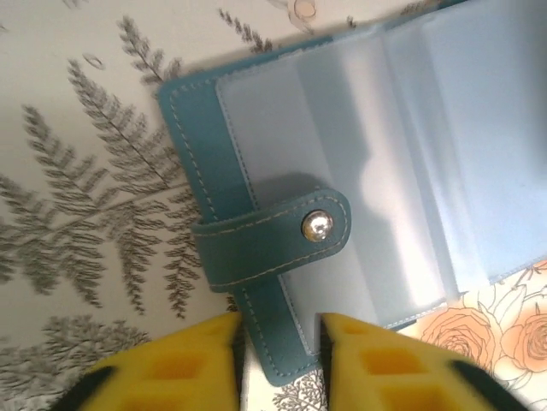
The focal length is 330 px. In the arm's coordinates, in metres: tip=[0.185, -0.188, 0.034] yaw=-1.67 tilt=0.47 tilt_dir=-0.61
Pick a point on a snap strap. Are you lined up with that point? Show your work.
Snap strap: at (255, 246)
Where the gripper would land: (271, 311)
Error right in the image ≈ -0.006 m
Error up in the image ≈ 0.023 m
Image right, in the arm's axes = (cos(yaw), sin(yaw)) = (cos(-1.67), sin(-1.67)) = (-0.099, -0.995)
Image up, in the arm's axes = (-sin(yaw), cos(yaw)) = (0.995, -0.099)
Move = error right * image right + error up * image up = -0.006 * (-0.099, -0.995) + 0.023 * (0.995, -0.099) = (0.023, 0.004) m
Goal = tip + move = (0.185, -0.188) + (0.023, 0.004) = (0.208, -0.184) m
Length of the move = sqrt(0.023^2 + 0.004^2) = 0.023 m
Lined up (within 0.02 m)? 0.023 >= 0.02, so no
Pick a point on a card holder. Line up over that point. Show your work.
Card holder: at (388, 128)
Where the gripper would land: (271, 311)
Error right in the image ≈ 0.038 m
Error up in the image ≈ 0.058 m
Image right, in the arm's axes = (cos(yaw), sin(yaw)) = (cos(-1.67), sin(-1.67)) = (-0.099, -0.995)
Image up, in the arm's axes = (-sin(yaw), cos(yaw)) = (0.995, -0.099)
Move = error right * image right + error up * image up = 0.038 * (-0.099, -0.995) + 0.058 * (0.995, -0.099) = (0.054, -0.044) m
Goal = tip + move = (0.185, -0.188) + (0.054, -0.044) = (0.239, -0.232) m
Length of the move = sqrt(0.054^2 + (-0.044)^2) = 0.070 m
Lined up before the move (within 0.02 m)? 0.070 >= 0.02, so no
